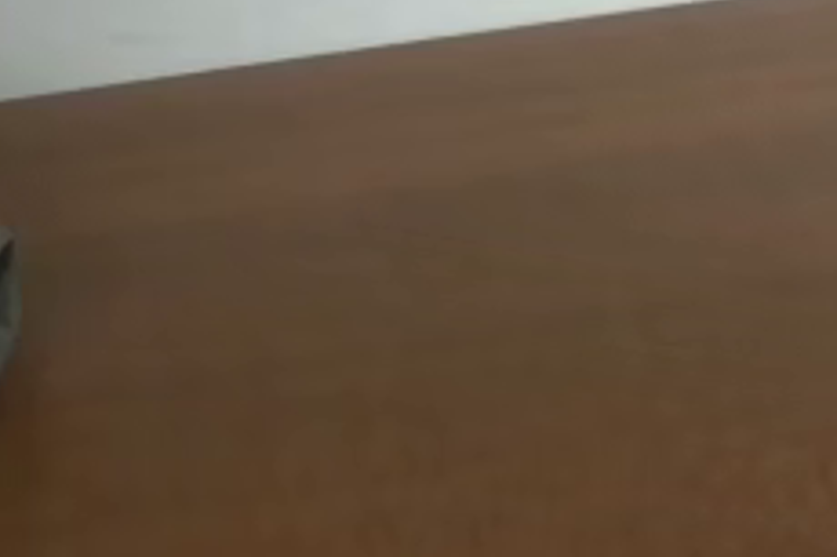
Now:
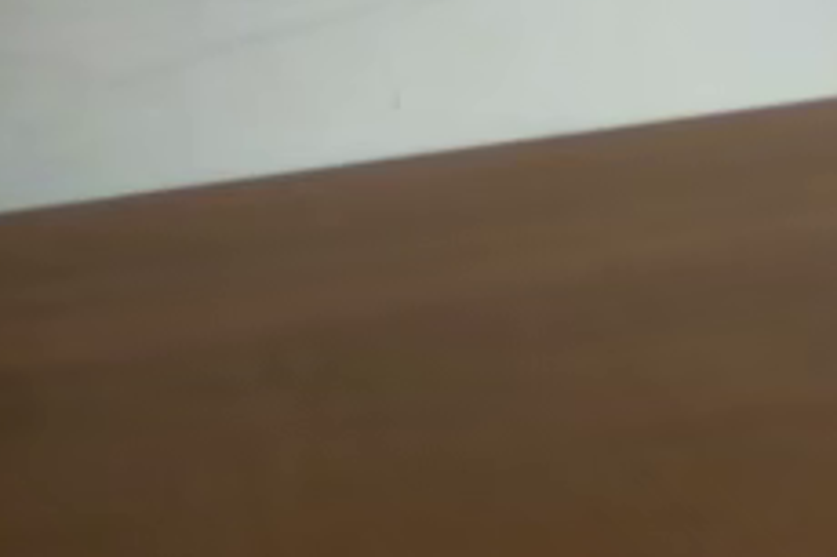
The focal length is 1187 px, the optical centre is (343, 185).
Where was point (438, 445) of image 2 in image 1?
[537, 300]
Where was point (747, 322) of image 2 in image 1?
out of view
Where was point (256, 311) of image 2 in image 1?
[344, 175]
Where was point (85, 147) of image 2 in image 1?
[167, 19]
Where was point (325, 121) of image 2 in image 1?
out of view
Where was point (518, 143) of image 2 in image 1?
[618, 15]
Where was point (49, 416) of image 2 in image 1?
[131, 274]
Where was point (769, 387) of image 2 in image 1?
out of view
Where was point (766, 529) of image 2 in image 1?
out of view
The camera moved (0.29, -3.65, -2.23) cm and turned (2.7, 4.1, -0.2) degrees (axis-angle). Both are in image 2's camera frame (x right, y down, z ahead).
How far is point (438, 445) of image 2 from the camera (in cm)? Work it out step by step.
Match in image 1: (537, 300)
Lens distortion: small
Corrected for the turn = (537, 300) rotated by (-2.7, -4.1, 0.2) degrees = (451, 356)
Disparity in y = 356 - 445 = -89 px
Pixels from centre = 356 - 185 = 171 px
Depth = (focal length · move down - pixels from centre · move ahead) / disparity = (1187 · (-3.65) - 171 · (-2.23)) / (-89) = (-4332.55 - (-381.33)) / (-89) = -3951.22 / (-89) = 44.4 cm
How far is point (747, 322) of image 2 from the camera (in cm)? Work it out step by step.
Match in image 1: out of view, so can't triangulate
Estimated depth ≈ 50.3 cm
